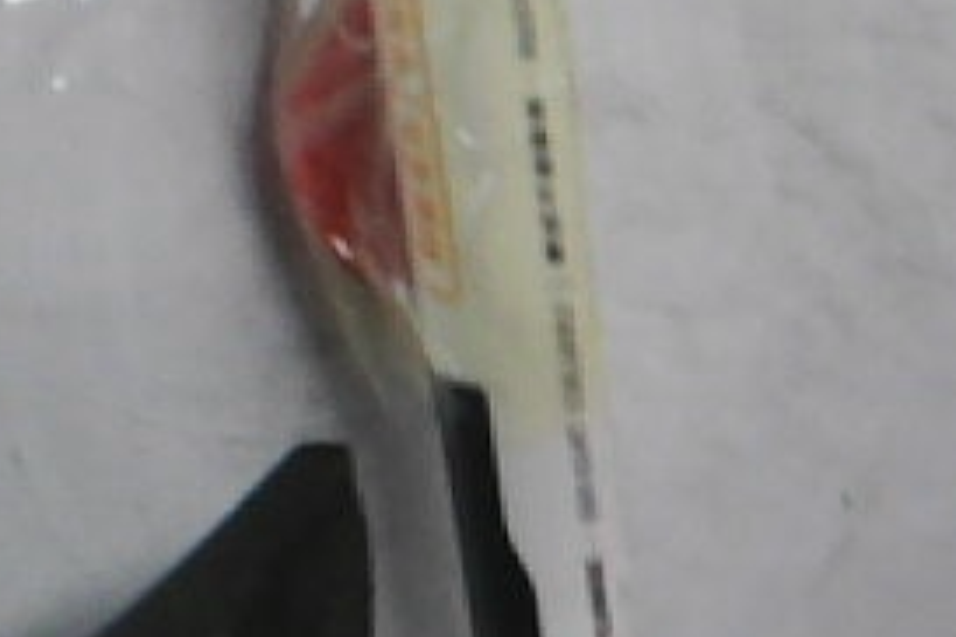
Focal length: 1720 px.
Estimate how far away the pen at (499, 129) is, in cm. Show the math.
Real size ≈ 1.5 cm
Opposite edges: (392, 145), (576, 118)
Size in pixels = sqrt((576 - 392)^2 + (145 - 118)^2) = 186 px
Depth = focal length * real size / size in pixels = 1720 * 1.5 / 186 = 13.9 cm
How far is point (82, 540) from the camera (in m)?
0.153
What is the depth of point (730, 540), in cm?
20.1
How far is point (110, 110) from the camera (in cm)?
15.1
